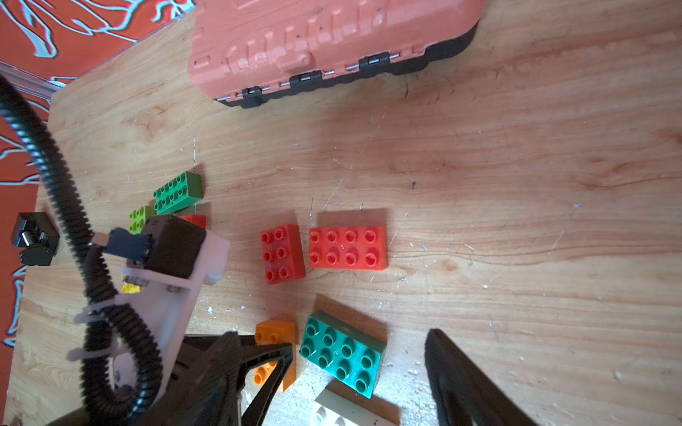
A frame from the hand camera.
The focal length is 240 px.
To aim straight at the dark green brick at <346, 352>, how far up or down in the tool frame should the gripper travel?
Approximately 3.3 in down.
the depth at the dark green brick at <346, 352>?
Its depth is about 7.1 in.
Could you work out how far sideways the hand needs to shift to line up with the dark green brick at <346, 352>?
That's 0.3 in right.
